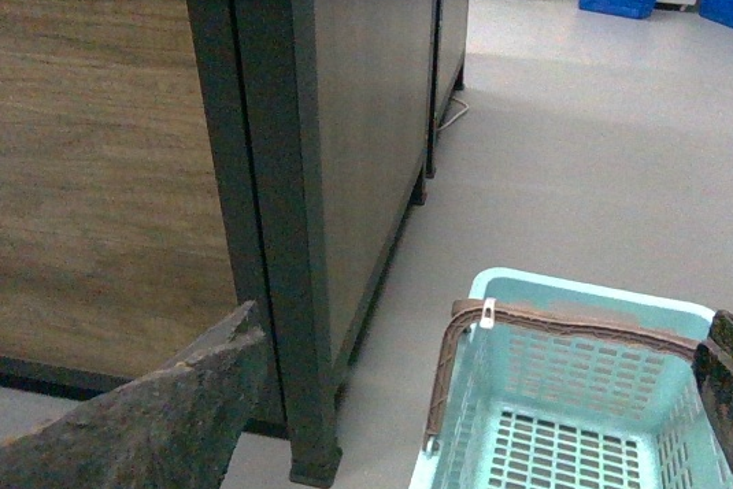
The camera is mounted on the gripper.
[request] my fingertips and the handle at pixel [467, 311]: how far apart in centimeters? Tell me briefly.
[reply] Estimated at 36.8 centimetres.
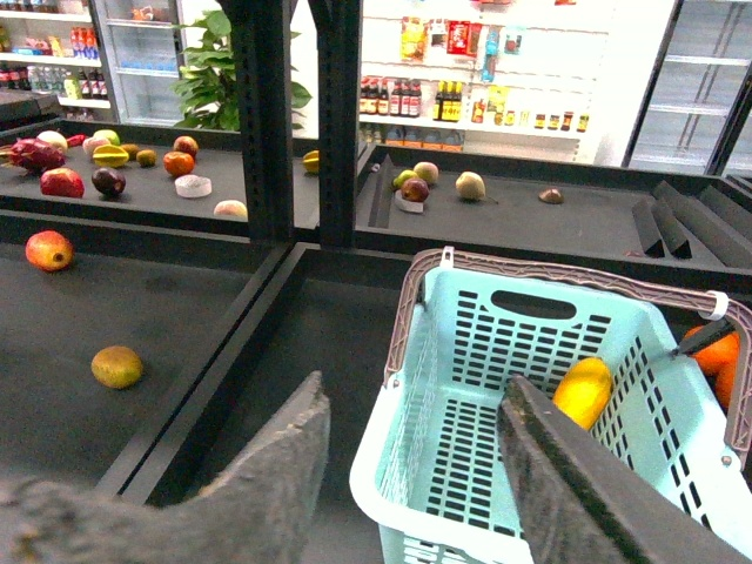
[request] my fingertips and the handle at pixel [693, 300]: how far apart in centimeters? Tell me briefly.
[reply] Estimated at 35.9 centimetres.
